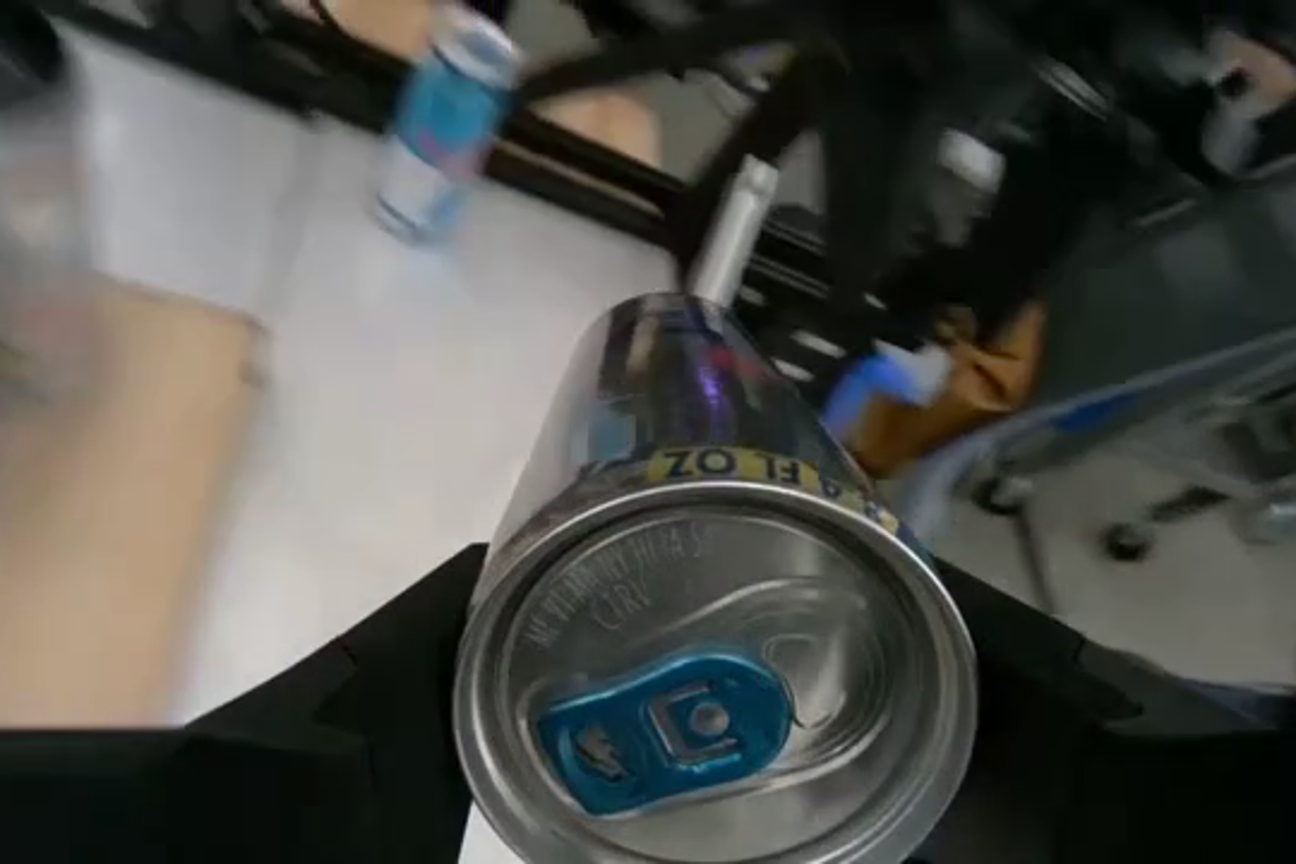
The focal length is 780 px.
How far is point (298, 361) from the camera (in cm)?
43.5
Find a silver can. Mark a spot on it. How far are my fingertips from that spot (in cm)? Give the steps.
Where the fingertips would meet: at (666, 577), depth ≈ 11.0 cm
Silver can: at (718, 673), depth ≈ 7.3 cm
Ahead = object depth - fingertip depth = 7.3 - 11.0 = -3.7 cm
Right of the fingertips ≈ 0.2 cm
Down from the fingertips ≈ 0.3 cm
Total distance = sqrt(ahead^2 + right^2 + down^2) = sqrt((-3.7)^2 + 0.2^2 + 0.3^2) = 3.7 cm
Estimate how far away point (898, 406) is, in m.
1.023
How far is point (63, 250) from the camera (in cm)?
25.0
